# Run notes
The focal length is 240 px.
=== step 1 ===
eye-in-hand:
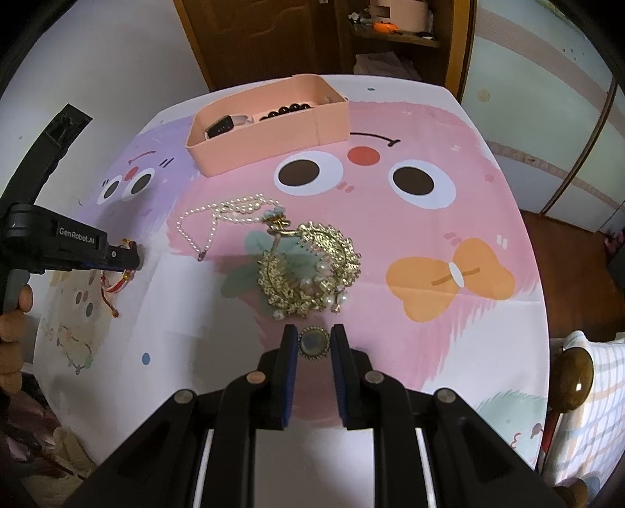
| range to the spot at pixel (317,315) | 0.156 metres |
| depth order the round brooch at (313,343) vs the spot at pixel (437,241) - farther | The spot at pixel (437,241) |
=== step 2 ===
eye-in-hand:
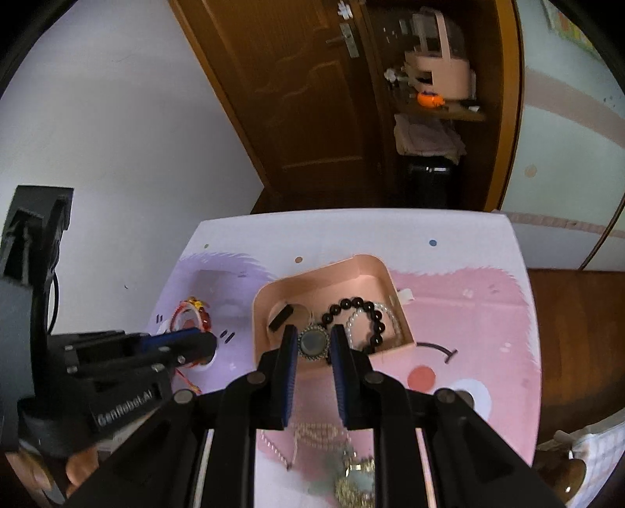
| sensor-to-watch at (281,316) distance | 0.311 metres |
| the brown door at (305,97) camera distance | 1.041 metres |
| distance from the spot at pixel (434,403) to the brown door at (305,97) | 1.373 metres |
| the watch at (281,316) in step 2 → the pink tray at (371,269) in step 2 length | 0.135 metres |
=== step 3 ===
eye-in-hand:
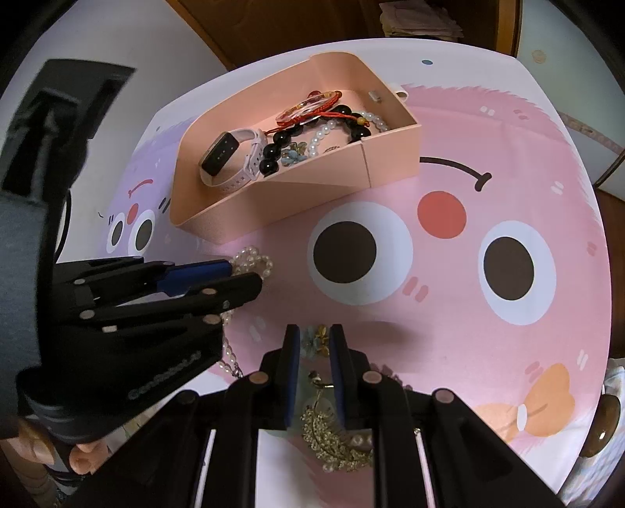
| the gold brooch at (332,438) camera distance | 0.121 metres |
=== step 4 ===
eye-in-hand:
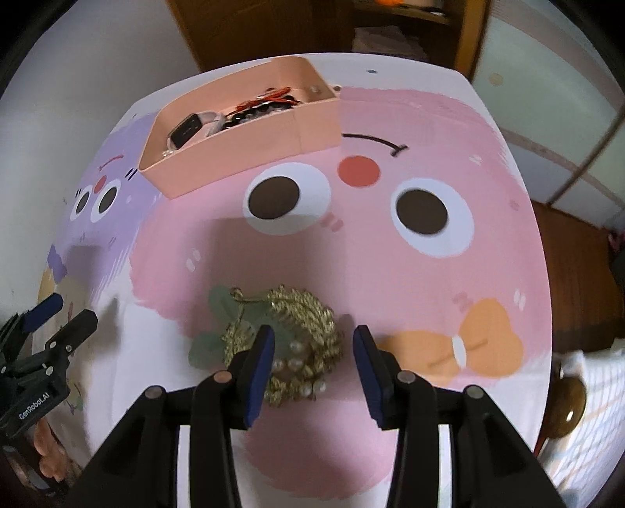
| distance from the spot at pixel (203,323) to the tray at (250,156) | 0.134 metres |
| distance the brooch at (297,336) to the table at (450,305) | 0.098 metres |
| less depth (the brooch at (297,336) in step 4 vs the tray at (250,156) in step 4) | The brooch |
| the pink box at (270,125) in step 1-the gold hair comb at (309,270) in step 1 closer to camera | The gold hair comb |
